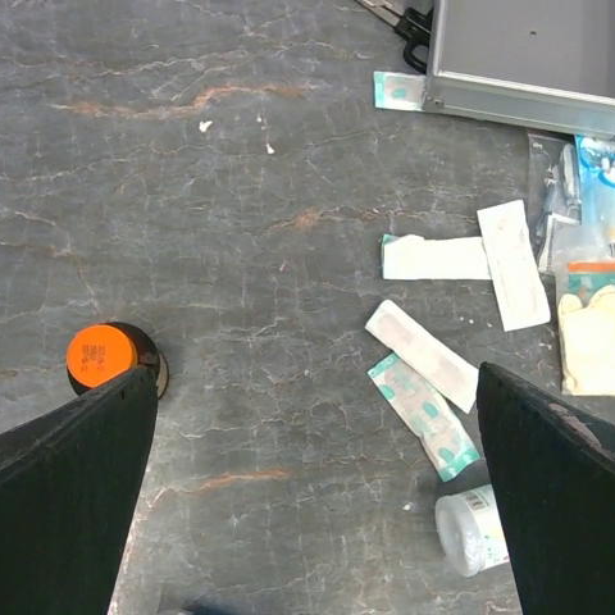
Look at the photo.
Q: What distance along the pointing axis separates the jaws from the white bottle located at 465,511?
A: approx. 3 centimeters
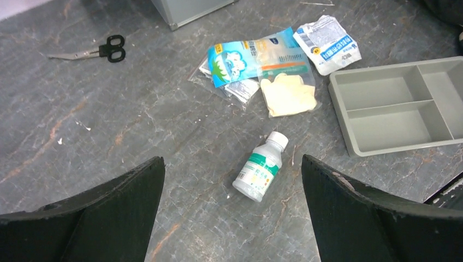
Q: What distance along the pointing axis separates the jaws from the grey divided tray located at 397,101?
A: approx. 21 centimeters
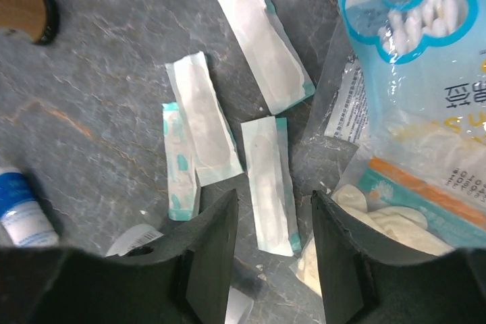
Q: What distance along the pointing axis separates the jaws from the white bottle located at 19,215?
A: approx. 4 centimeters
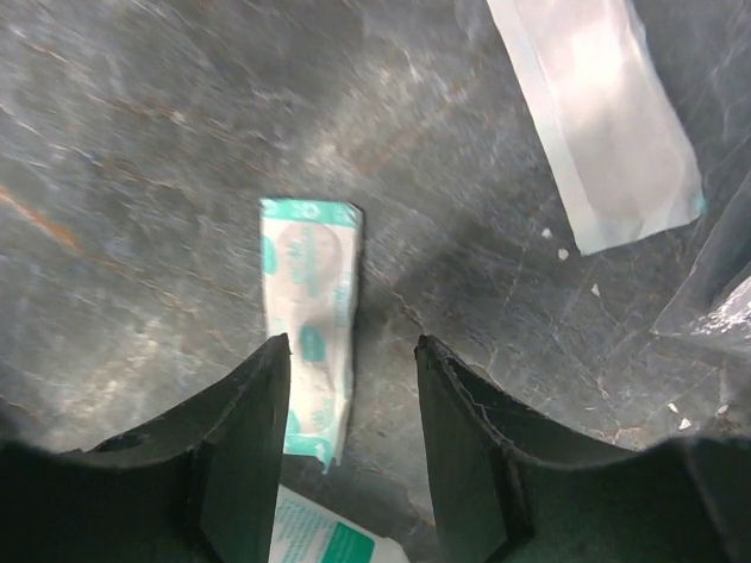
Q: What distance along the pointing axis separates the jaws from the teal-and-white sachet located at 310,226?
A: approx. 3 centimeters
